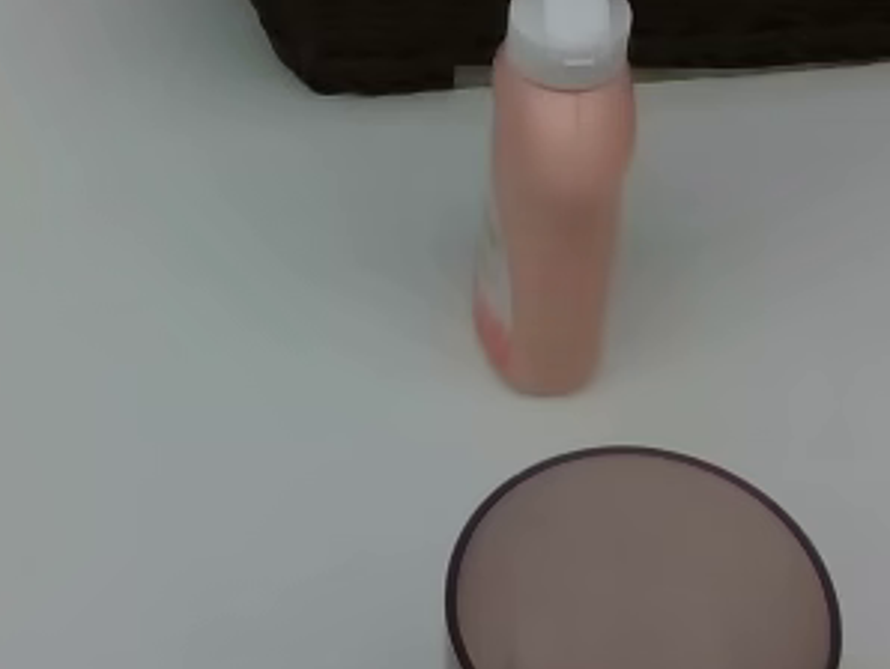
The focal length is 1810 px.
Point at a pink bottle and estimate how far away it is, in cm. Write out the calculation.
Position in the image: (562, 85)
Opposite edges: (495, 163), (626, 175)
Span in pixels = √((626 - 495)² + (175 - 163)²) = 132 px
Actual span ≈ 3.1 cm
Depth = focal length · actual span / span in pixels = 1810 · 3.1 / 132 = 42.5 cm
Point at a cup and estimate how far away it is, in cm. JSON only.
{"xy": [643, 613], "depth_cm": 37.0}
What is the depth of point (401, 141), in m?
0.53
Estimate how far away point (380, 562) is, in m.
0.44
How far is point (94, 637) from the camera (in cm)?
42.4
